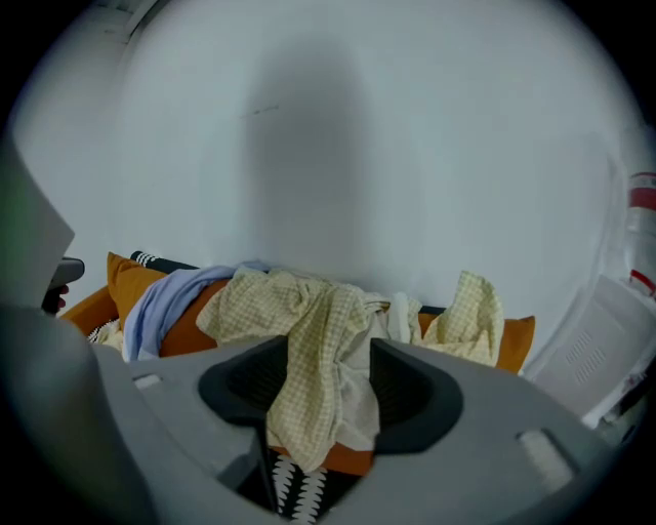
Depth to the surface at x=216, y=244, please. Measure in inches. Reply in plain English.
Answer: The surface at x=216, y=244 sits 13.7in from the camera.
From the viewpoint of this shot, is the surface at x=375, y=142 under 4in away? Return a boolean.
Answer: false
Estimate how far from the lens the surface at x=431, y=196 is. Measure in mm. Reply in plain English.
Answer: The z-distance from the camera to the surface at x=431, y=196 is 215mm.
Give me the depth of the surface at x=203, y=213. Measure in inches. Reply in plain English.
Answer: The surface at x=203, y=213 sits 12.7in from the camera.
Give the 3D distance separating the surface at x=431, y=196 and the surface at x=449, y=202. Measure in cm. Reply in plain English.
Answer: The 3D distance between the surface at x=431, y=196 and the surface at x=449, y=202 comes to 3.6cm.
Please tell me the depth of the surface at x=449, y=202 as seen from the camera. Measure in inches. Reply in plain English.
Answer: Relative to the camera, the surface at x=449, y=202 sits at a depth of 8.3in.
